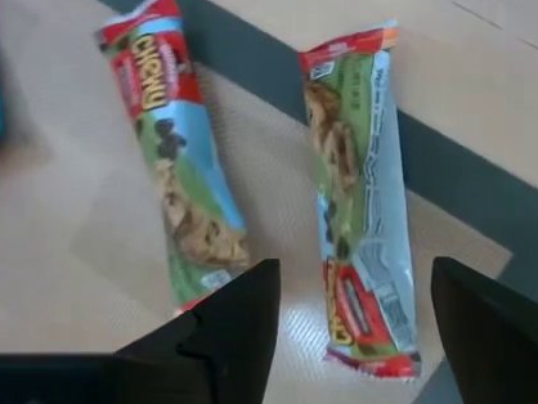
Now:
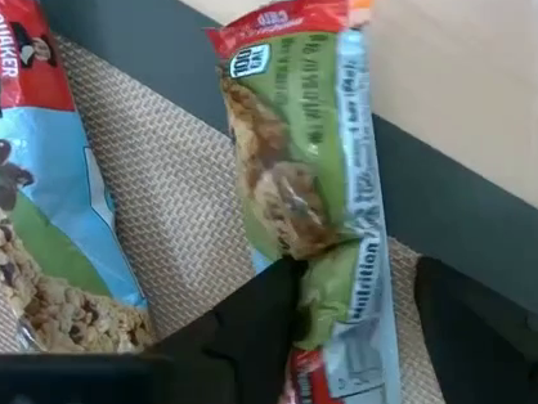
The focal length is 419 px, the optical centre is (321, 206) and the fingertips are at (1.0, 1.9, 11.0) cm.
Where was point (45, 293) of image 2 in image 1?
[191, 213]
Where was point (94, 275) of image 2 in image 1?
[217, 207]
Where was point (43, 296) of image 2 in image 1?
[190, 214]
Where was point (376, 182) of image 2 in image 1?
[397, 140]
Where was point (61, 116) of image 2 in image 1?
[200, 107]
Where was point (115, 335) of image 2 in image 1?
[231, 242]
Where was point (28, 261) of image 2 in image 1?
[182, 193]
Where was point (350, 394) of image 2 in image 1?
[375, 287]
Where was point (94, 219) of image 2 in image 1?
[217, 171]
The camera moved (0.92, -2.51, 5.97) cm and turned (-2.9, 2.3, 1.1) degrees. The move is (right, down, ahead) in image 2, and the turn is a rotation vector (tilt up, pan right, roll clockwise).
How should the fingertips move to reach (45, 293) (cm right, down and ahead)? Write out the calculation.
Match in image 1: (191, 213)
Lens distortion: small
With the camera's turn undone = (191, 213) rotated by (2.9, -2.3, -1.1) degrees = (172, 194)
Disparity in x = 172 − 45 = 127 px
Pixels from centre = 172 − 321 = -149 px
Depth = (focal length × move right − pixels from centre × move ahead) / disparity = (419 × 0.92 − (-149) × 5.97) / 127 = (385.48 − (-889.53)) / 127 = 1275.01 / 127 = 10.0 cm
Right of the camera = (x − centre x) × depth / focal length = (45 − 321) × 10.0 / 419 = -6.6 cm
Down from the camera = (y − centre y) × depth / focal length = (293 − 206) × 10.0 / 419 = 2.1 cm
Offset = (right, down, depth) − fingertips = (-6.6, 2.1, 10.0) − (1.0, 1.9, 11.0) = (-7.6, 0.2, -1.0) cm
Between the fingers? no
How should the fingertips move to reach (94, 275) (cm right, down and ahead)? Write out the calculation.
Match in image 1: (217, 207)
Lens distortion: small
With the camera's turn undone = (217, 207) rotated by (2.9, -2.3, -1.1) degrees = (199, 188)
Disparity in x = 199 − 94 = 105 px
Pixels from centre = 199 − 321 = -122 px
Depth = (focal length × move right − pixels from centre × move ahead) / disparity = (419 × 0.92 − (-122) × 5.97) / 105 = (385.48 − (-728.34)) / 105 = 1113.82 / 105 = 10.6 cm
Right of the camera = (x − centre x) × depth / focal length = (94 − 321) × 10.6 / 419 = -5.7 cm
Down from the camera = (y − centre y) × depth / focal length = (275 − 206) × 10.6 / 419 = 1.7 cm
Offset = (right, down, depth) − fingertips = (-5.7, 1.7, 10.6) − (1.0, 1.9, 11.0) = (-6.7, -0.2, -0.4) cm
Between the fingers? no
